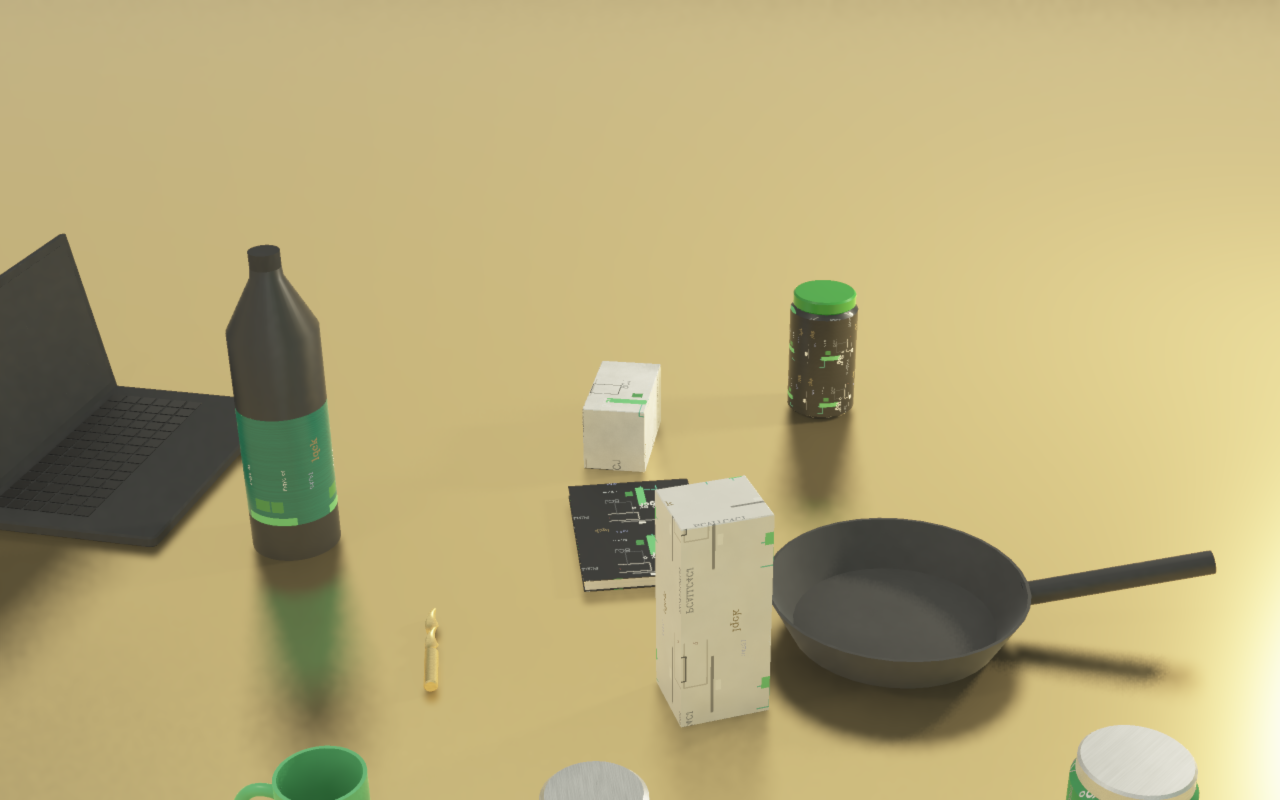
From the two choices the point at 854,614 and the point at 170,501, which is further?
the point at 170,501

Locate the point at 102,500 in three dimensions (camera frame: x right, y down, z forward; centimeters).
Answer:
(-55.8, 10.4, 175.6)

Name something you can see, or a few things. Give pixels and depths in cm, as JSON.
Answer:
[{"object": "laptop", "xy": [90, 424], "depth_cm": 191.2}, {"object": "pan", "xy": [924, 597], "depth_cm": 159.4}]

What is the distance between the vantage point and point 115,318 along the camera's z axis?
7.246 ft

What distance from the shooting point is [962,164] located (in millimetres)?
2729

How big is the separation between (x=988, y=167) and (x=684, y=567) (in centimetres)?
154.1

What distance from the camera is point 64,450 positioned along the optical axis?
1855 millimetres

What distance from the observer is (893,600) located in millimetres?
1590

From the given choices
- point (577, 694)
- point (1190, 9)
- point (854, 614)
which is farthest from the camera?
point (1190, 9)

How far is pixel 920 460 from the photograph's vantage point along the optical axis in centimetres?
184.2

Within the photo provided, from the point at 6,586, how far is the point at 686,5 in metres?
2.429

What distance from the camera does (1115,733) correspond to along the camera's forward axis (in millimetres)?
1178

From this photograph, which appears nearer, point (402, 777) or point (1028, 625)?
point (402, 777)

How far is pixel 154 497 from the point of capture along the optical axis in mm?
1762

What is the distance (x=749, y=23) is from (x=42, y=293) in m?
2.022

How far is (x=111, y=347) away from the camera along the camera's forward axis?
6.980 ft

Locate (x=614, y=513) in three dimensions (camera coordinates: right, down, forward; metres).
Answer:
(-0.026, 0.116, 1.722)

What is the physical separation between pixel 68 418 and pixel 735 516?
2.980ft
